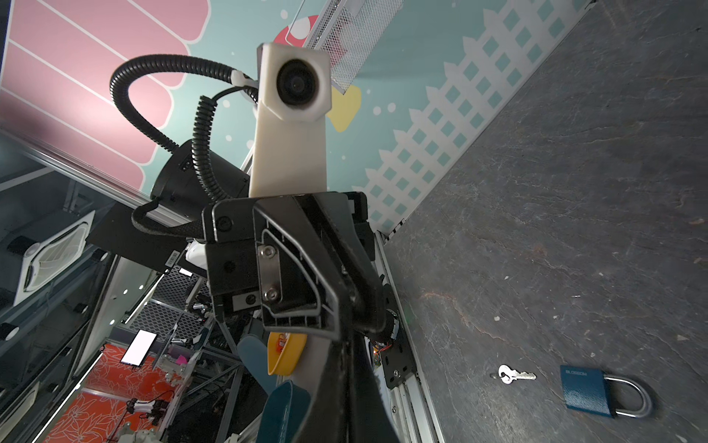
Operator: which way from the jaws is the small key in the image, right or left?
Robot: right
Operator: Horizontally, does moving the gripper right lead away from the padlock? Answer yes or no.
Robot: no
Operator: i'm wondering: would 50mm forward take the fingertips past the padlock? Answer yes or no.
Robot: no
